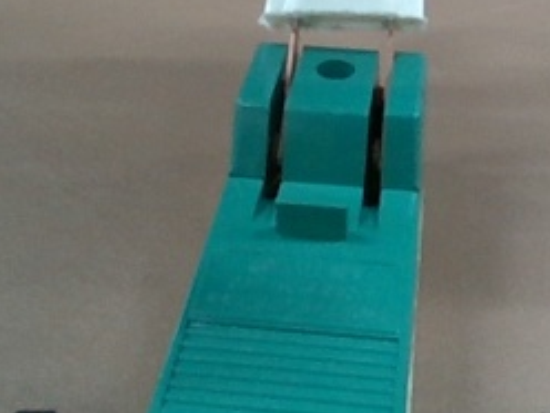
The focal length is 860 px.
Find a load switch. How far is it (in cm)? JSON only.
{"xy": [293, 354], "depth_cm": 15.2}
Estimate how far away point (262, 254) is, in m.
0.17
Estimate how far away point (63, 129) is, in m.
0.26
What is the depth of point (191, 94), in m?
0.28
